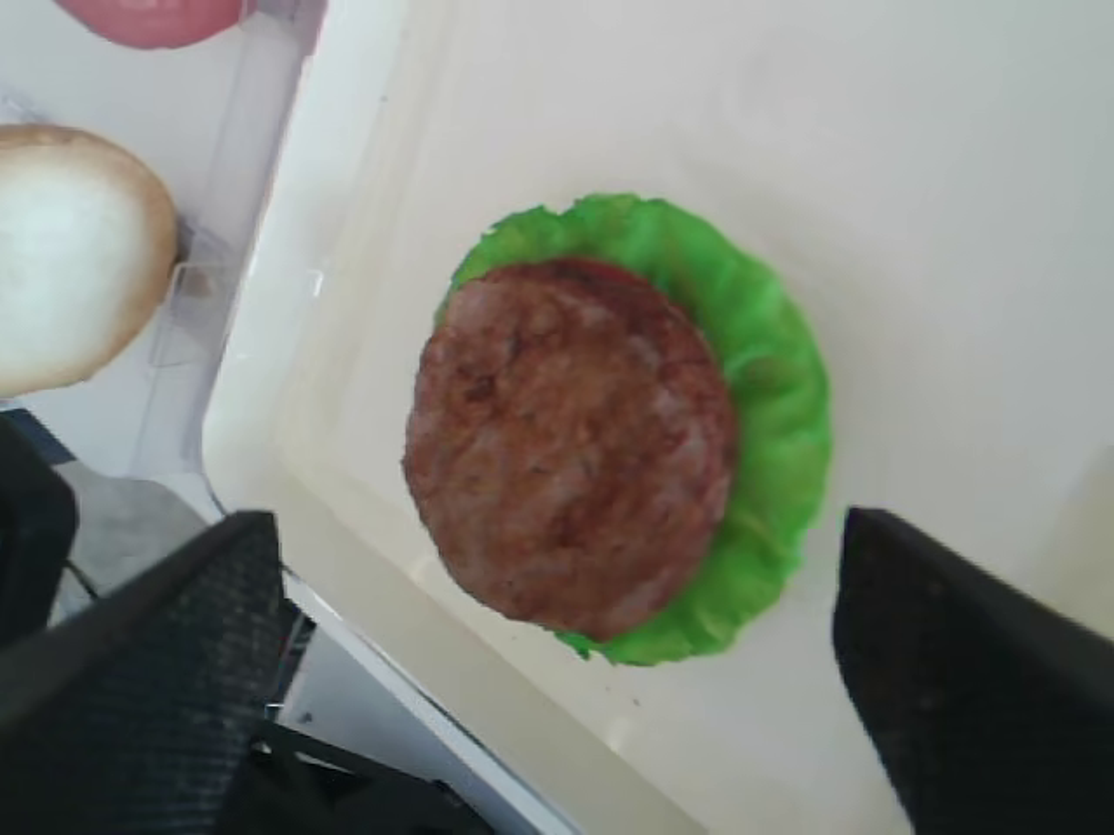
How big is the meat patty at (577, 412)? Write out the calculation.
Actual span ≈ 8.3 cm
Endpoints: (528, 619), (612, 267)
Span in pixels = √((612 - 528)² + (619 - 267)²) = 362 px
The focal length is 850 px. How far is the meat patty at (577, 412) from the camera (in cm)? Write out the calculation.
Depth = focal length · actual span / span in pixels = 850 · 8.3 / 362 = 19.5 cm
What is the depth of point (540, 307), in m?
0.19
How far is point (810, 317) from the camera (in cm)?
20.9
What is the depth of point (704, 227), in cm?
19.7
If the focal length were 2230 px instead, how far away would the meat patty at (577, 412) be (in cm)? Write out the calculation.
Depth = focal length · actual span / span in pixels = 2230 · 8.3 / 362 = 51.1 cm
